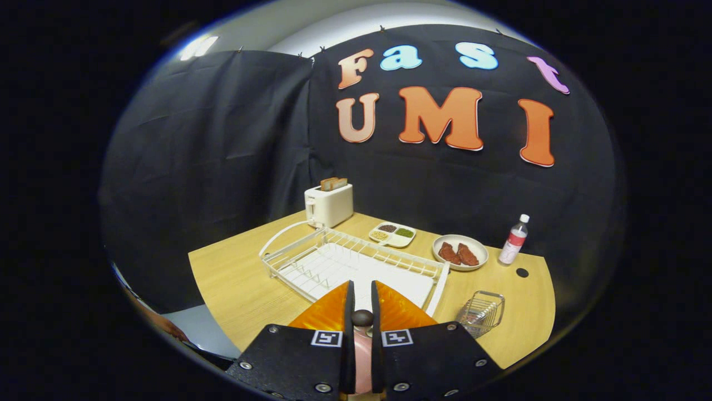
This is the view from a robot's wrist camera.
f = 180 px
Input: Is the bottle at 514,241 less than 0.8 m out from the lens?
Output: Yes.
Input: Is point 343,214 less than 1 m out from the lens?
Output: Yes.
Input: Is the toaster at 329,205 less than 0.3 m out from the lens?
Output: No.
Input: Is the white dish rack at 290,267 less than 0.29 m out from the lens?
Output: No.
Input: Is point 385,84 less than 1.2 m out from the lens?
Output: Yes.
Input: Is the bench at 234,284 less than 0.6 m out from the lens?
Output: Yes.
